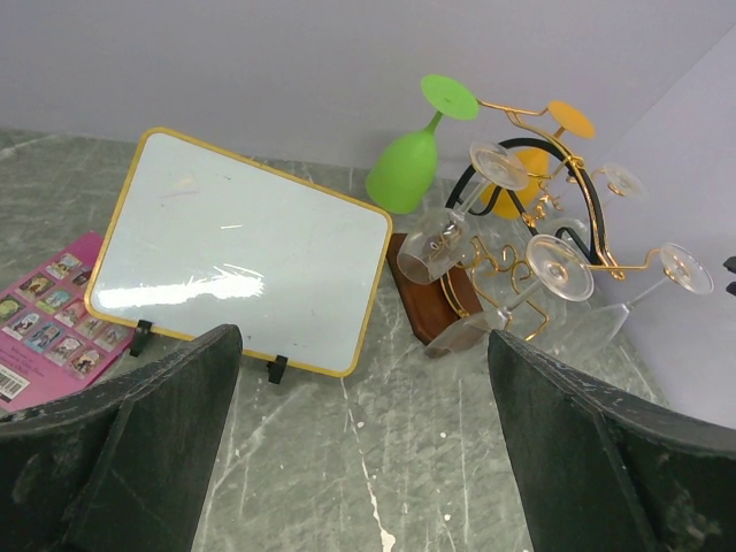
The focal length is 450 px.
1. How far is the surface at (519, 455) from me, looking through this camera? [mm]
117 millimetres
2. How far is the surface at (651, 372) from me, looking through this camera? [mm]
809 millimetres
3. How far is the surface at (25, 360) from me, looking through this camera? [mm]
429 millimetres
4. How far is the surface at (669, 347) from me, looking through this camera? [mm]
812 millimetres
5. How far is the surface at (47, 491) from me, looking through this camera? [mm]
60 millimetres
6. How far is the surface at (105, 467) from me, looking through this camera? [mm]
72 millimetres
